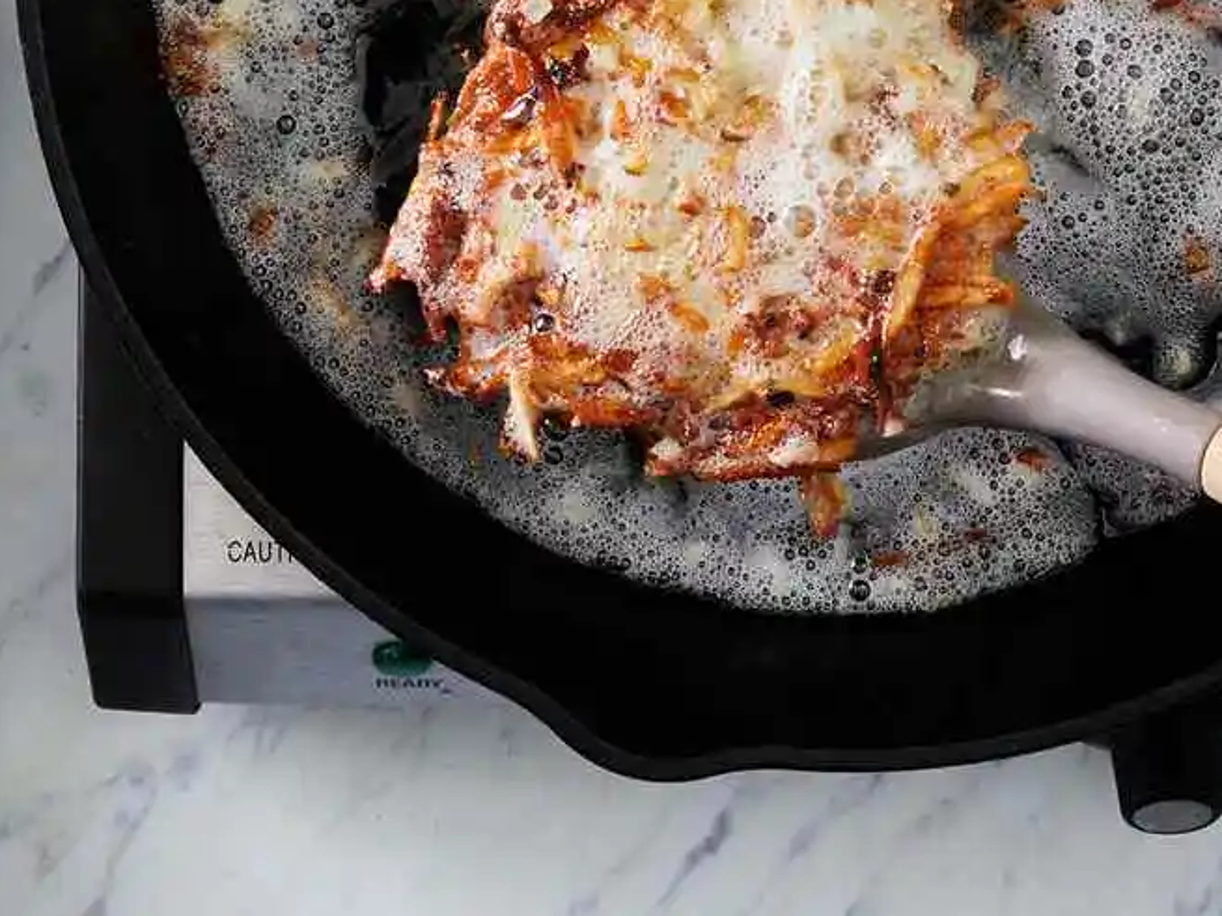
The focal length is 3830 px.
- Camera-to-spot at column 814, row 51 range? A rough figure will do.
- Approx. 27 inches.
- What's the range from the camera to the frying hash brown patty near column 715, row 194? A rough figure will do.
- Approx. 27 inches.
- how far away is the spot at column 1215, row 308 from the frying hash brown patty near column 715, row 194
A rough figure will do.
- Approx. 5 inches.
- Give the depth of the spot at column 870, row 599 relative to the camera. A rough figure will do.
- Approx. 30 inches.
